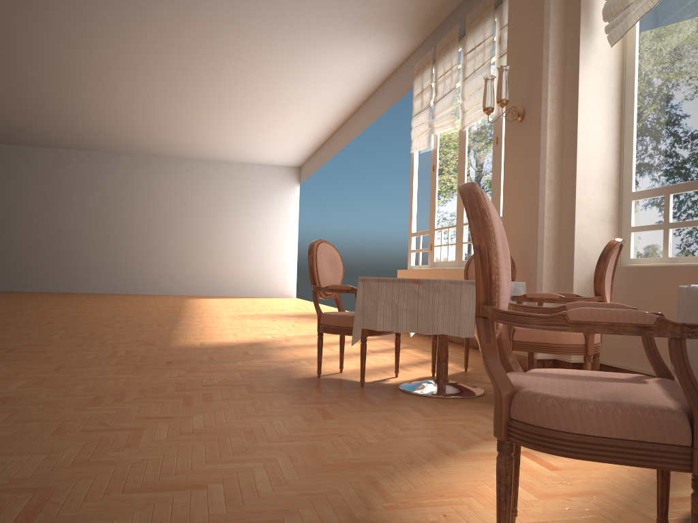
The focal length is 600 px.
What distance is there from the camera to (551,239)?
431 centimetres

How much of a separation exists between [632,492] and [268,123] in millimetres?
12281

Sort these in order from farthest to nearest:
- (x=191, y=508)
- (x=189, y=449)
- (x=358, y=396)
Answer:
(x=358, y=396)
(x=189, y=449)
(x=191, y=508)

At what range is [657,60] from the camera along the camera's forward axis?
12.9ft

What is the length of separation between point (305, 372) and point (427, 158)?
4.47 m

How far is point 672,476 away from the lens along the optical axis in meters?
2.15

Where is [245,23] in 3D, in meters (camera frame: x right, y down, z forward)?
(-1.37, -3.26, 8.02)

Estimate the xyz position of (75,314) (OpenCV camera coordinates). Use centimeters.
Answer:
(-404, 67, 892)

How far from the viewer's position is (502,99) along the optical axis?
4.41 metres

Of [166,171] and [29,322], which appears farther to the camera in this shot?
[166,171]

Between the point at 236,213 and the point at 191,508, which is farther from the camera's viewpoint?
the point at 236,213

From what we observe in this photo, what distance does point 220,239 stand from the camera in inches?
703

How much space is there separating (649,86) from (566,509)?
10.6 feet

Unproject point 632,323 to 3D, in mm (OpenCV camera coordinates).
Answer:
(572, 109, 1218)

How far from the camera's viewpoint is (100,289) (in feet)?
55.9

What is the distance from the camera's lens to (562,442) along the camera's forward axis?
1265mm

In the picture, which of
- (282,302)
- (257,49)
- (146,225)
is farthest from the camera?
(146,225)

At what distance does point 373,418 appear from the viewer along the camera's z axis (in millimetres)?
2892

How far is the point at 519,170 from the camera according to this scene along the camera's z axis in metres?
4.61

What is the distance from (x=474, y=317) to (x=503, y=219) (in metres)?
1.84

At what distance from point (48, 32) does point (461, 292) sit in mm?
7977

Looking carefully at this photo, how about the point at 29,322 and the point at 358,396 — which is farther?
the point at 29,322

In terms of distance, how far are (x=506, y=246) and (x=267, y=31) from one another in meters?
7.52
